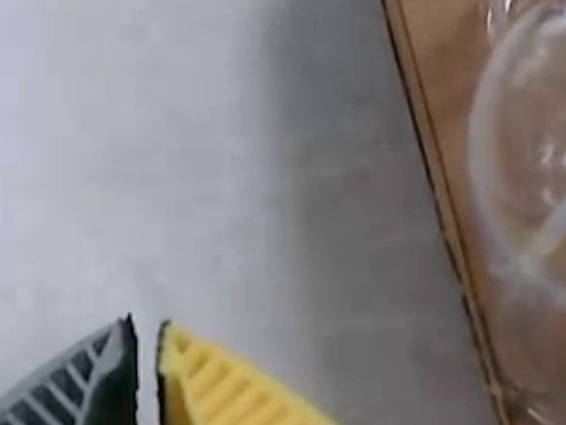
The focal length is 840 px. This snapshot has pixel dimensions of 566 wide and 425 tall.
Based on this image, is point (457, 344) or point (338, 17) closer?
point (457, 344)

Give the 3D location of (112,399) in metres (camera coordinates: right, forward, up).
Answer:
(-0.024, 0.117, -0.026)

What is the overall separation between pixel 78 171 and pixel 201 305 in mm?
51

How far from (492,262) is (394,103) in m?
0.045

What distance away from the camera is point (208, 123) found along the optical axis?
0.678 ft

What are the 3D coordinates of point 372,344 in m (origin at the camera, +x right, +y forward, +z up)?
(0.018, 0.177, -0.027)

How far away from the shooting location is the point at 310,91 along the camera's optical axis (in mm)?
204

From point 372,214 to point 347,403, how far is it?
4.2 cm

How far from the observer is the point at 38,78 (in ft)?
0.738

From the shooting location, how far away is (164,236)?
19.7 centimetres

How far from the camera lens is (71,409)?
109mm

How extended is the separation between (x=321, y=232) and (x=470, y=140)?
0.124 ft

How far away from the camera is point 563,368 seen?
0.165m

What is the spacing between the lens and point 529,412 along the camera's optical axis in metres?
0.163

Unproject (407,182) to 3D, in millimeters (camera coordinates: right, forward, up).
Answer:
(27, 189, 7)

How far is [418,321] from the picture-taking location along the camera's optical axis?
176 mm

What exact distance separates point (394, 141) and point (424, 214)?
0.063 feet

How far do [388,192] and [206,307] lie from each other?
4.8 cm

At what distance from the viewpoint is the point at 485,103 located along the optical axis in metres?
0.191

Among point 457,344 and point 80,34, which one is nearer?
point 457,344

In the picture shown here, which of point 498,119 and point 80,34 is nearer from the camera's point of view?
point 498,119
